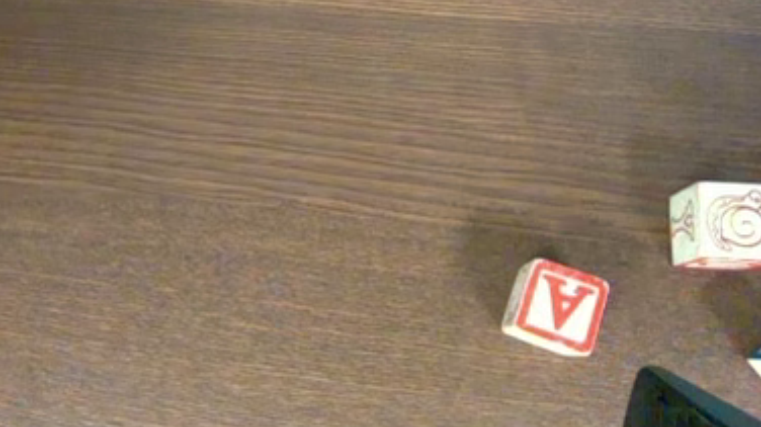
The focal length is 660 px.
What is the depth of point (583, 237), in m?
0.293
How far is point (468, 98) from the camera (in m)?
0.318
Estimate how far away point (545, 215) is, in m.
0.298
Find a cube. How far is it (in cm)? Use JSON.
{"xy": [557, 308], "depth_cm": 25.6}
